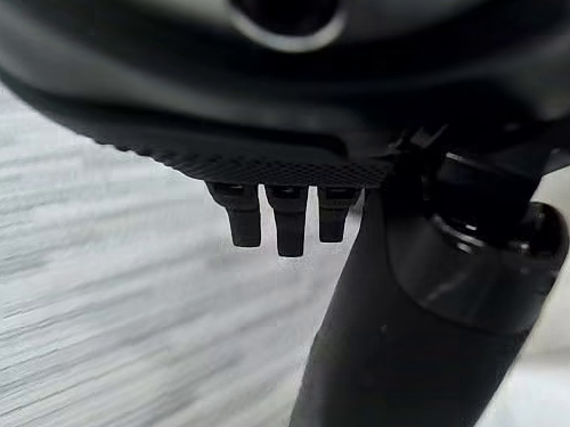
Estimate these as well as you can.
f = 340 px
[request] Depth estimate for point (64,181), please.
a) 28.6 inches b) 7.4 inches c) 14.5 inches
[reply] a)
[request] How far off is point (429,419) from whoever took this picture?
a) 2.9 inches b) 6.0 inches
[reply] a)
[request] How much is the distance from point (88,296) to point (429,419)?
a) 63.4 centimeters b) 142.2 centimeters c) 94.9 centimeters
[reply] a)
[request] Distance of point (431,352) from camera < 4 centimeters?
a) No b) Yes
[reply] a)
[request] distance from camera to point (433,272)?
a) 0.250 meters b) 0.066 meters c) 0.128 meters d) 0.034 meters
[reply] b)
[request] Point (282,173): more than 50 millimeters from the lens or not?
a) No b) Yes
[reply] b)
